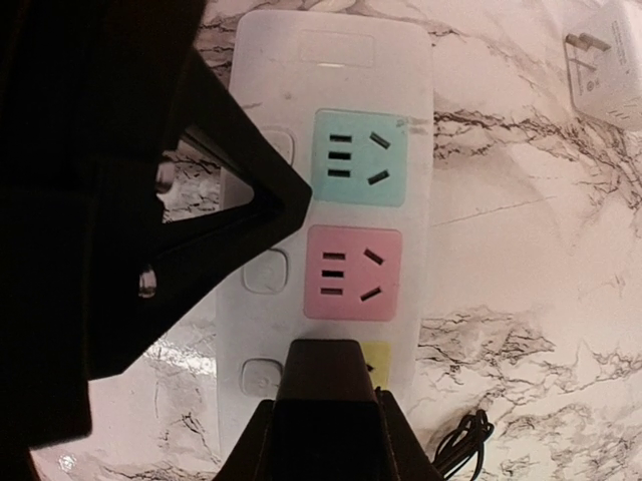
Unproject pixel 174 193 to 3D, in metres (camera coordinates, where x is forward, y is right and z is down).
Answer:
(0.148, -0.063, -0.020)

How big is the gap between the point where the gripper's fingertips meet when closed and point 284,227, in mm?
57

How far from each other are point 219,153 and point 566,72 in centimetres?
20.4

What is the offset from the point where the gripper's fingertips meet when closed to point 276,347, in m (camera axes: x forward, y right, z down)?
(0.029, -0.014, -0.012)

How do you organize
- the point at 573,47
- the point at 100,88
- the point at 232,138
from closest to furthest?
1. the point at 100,88
2. the point at 232,138
3. the point at 573,47

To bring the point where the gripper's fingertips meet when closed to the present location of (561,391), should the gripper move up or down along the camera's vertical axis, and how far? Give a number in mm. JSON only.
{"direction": "down", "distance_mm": 43}

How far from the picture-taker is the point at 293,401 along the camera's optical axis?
0.08 metres

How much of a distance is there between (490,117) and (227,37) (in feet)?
0.44

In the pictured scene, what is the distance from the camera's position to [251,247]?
0.10 metres

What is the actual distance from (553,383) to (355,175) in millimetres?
174

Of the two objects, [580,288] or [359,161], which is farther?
[580,288]

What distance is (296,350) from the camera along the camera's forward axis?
0.11 meters

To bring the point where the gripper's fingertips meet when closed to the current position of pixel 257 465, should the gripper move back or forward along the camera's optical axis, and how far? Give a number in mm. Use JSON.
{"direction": "back", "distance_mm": 30}

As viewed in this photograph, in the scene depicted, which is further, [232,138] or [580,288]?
[580,288]

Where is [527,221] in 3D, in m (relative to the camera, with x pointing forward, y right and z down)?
(0.154, 0.110, -0.008)

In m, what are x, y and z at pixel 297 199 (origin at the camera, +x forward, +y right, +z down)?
(0.107, -0.005, -0.012)

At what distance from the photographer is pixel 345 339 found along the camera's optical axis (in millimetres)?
123

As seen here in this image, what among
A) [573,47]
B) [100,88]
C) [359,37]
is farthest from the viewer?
[573,47]

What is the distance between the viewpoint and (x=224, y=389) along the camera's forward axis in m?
0.12

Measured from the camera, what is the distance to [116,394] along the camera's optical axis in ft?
0.50

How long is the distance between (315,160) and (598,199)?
0.17 meters

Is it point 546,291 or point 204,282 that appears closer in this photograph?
point 204,282

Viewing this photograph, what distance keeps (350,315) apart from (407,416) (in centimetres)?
8.1

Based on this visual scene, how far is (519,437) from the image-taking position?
0.16m

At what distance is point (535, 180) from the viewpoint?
0.503 feet

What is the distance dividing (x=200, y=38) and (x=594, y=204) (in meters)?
0.23

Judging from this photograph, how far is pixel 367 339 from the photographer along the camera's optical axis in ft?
0.41
